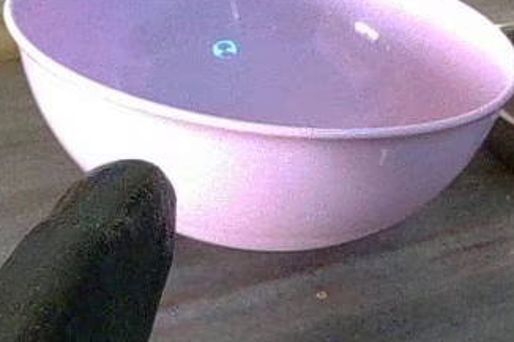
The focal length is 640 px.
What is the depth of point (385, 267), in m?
0.196
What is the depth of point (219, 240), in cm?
16.5
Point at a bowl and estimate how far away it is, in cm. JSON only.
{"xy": [251, 89], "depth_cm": 24.3}
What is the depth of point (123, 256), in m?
0.079
